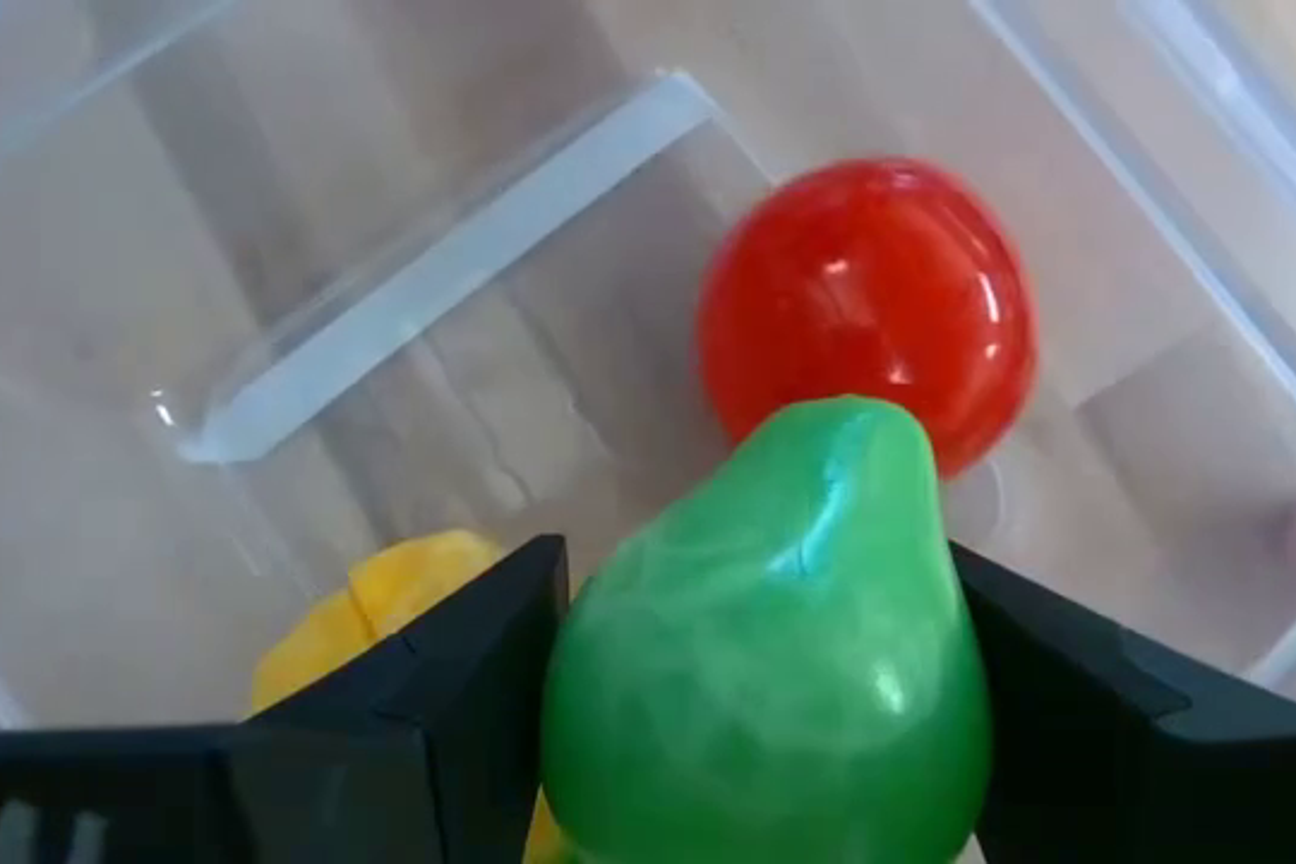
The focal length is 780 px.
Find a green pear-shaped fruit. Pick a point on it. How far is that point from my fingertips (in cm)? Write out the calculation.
Where the fingertips would meet: at (743, 571), depth ≈ 10.9 cm
Green pear-shaped fruit: at (769, 723), depth ≈ 6.8 cm
Forward = object depth − fingertip depth = 6.8 − 10.9 = -4.1 cm
Right of the fingertips ≈ -0.2 cm
Down from the fingertips ≈ 0.7 cm
Total distance = √(forward² + right² + down²) = √((-4.1)² + (-0.2)² + 0.7²) = 4.2 cm
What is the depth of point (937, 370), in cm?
11.7
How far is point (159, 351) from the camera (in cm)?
13.7
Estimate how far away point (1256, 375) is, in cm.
15.7
